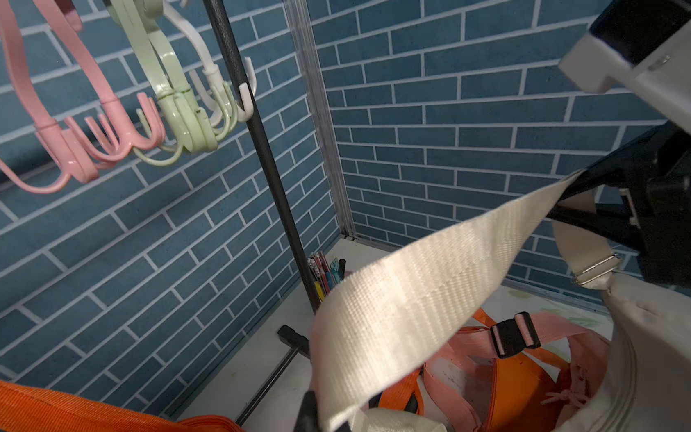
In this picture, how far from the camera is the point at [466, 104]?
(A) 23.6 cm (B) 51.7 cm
(B)
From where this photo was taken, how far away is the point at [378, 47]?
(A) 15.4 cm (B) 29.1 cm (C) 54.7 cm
(C)
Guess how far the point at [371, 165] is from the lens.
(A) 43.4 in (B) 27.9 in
(B)
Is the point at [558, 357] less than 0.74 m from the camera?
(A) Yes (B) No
(A)
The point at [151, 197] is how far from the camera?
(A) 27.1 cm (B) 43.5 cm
(B)
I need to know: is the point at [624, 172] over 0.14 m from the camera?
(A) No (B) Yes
(B)
